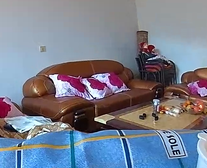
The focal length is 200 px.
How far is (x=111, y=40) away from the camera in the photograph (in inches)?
152.06

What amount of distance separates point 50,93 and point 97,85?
65.0cm

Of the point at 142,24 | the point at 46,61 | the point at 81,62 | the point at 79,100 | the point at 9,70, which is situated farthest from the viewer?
the point at 142,24

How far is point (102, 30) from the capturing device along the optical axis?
369.7cm

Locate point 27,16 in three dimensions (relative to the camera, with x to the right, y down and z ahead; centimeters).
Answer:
(-101.0, -105.3, 261.1)

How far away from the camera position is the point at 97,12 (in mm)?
3602

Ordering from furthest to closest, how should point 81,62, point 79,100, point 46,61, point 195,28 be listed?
1. point 195,28
2. point 81,62
3. point 46,61
4. point 79,100

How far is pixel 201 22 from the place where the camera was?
11.679ft

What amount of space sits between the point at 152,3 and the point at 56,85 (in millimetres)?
3212

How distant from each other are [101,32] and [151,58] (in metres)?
1.087

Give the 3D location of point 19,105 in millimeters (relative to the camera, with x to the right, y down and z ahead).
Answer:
(-1133, 264, 2491)

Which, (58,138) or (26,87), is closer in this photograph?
(58,138)

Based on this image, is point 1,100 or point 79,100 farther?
point 79,100

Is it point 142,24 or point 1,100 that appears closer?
point 1,100

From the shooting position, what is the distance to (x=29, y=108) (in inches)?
90.95

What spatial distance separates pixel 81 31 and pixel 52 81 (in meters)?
1.256

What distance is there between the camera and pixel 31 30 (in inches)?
104.50

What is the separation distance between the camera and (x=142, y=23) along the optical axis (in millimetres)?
4478

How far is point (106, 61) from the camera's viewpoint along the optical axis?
3454 mm

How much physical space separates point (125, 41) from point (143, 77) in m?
0.854

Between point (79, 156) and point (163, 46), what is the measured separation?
428.9 centimetres

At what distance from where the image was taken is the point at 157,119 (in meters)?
1.517

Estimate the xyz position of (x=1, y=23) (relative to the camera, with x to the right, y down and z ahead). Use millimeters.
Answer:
(-1280, -900, 2330)
